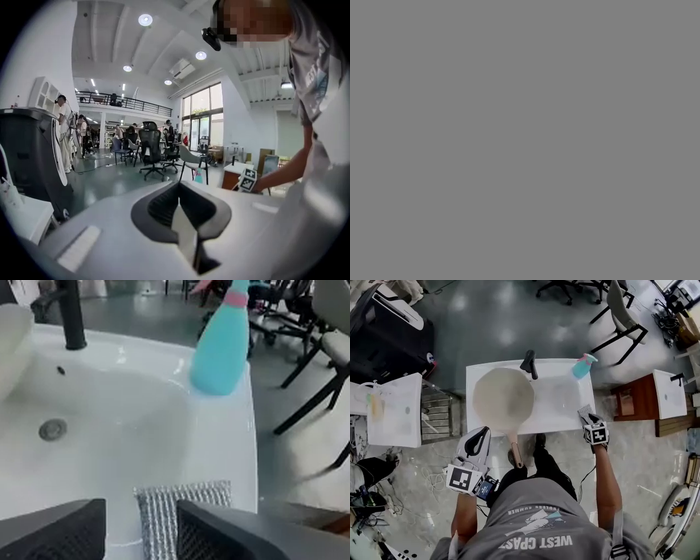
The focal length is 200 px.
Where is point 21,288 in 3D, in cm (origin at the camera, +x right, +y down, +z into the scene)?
(-102.9, -89.9, 95.6)

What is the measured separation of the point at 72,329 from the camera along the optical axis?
0.33 meters

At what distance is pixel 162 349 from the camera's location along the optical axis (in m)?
0.38

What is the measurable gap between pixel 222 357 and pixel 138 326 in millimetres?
1560

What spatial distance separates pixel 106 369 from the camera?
0.34 meters

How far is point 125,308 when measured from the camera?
6.165ft

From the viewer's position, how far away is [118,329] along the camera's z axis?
152.0 centimetres

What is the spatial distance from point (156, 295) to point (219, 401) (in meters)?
2.52

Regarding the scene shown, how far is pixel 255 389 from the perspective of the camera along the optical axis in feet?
3.78

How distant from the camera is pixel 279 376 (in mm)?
1288

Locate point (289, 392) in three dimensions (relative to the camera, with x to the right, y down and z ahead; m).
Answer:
(0.715, -0.160, 1.184)

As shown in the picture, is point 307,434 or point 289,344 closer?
point 307,434

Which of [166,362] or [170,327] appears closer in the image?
[166,362]

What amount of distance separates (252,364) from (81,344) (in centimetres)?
124.4

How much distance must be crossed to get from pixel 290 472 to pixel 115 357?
2.733ft

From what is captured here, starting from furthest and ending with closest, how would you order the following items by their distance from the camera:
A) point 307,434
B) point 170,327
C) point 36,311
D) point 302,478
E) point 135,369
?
point 170,327, point 307,434, point 302,478, point 135,369, point 36,311

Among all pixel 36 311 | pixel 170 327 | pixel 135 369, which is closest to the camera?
pixel 36 311

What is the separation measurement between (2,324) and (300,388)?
1.51 metres

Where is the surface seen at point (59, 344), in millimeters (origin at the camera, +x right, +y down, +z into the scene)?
(-248, -162, 368)

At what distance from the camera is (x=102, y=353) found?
1.193 ft

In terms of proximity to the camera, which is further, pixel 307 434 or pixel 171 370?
pixel 307 434

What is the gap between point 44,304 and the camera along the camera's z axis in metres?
0.23

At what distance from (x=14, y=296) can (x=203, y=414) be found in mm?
1487
